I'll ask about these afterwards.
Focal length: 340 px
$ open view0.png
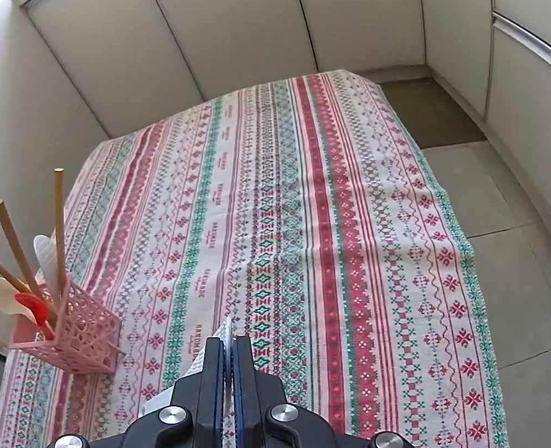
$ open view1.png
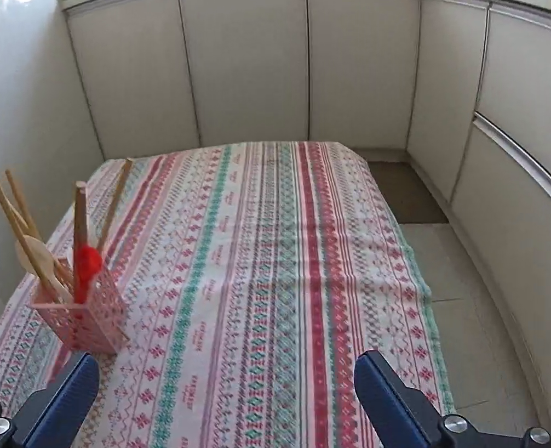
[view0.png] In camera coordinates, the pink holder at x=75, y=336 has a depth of 0.266 m.
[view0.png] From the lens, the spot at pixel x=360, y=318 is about 0.301 m away.
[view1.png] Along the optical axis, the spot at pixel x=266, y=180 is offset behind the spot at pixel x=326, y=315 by 0.238 m.
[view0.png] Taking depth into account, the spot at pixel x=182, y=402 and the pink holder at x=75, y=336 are 0.253 m apart.
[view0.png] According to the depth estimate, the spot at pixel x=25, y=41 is 0.719 m from the camera.
